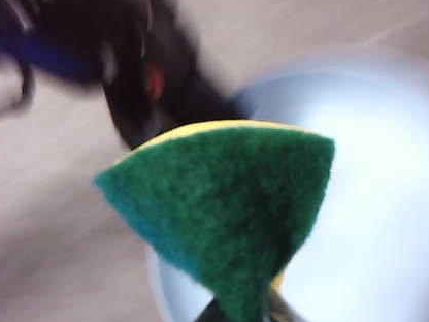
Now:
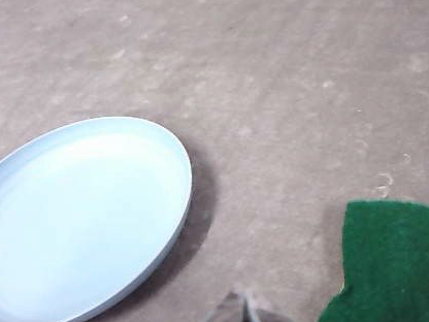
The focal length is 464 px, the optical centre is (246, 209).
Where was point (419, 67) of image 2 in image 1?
out of view
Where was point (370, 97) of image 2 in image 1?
out of view
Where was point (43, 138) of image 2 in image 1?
hidden
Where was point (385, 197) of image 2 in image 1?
out of view
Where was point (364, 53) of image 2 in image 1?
out of view
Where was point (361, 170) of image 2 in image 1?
out of view
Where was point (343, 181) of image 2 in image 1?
out of view
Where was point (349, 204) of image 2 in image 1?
out of view
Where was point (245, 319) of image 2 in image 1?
on the gripper
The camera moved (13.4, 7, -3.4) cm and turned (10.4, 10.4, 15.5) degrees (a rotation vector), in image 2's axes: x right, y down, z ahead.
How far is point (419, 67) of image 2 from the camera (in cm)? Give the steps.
In image 1: out of view, so can't triangulate
Depth ≈ 39.4 cm
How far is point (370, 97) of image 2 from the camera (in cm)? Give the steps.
In image 1: out of view, so can't triangulate
Depth ≈ 38.5 cm
